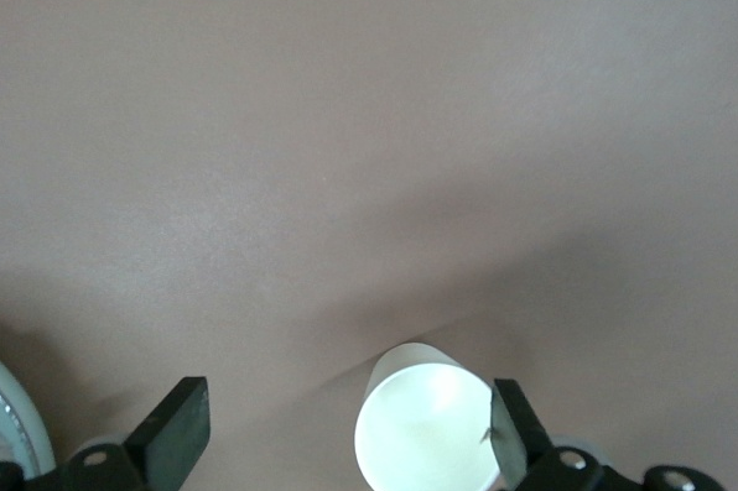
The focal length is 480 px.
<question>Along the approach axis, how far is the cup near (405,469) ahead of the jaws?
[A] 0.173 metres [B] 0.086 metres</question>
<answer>B</answer>
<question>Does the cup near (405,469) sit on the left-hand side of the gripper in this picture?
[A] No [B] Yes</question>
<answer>A</answer>
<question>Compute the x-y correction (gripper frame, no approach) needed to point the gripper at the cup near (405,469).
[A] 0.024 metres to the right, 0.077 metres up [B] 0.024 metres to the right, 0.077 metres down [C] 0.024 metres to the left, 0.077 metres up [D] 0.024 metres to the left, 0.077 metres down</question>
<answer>B</answer>
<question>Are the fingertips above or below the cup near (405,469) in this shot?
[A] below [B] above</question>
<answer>B</answer>
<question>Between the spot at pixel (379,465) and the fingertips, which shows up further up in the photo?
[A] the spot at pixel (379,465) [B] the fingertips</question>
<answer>B</answer>
